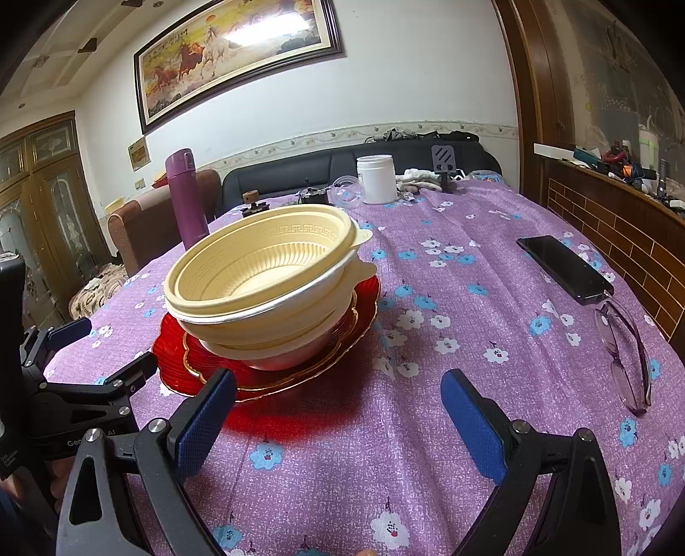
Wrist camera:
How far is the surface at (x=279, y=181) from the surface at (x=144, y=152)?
165.8 cm
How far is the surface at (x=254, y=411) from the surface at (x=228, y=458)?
4.4 cm
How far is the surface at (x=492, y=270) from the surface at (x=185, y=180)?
55.7 cm
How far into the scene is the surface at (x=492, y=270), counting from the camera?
28.1 cm
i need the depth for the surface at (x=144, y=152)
176.9 cm
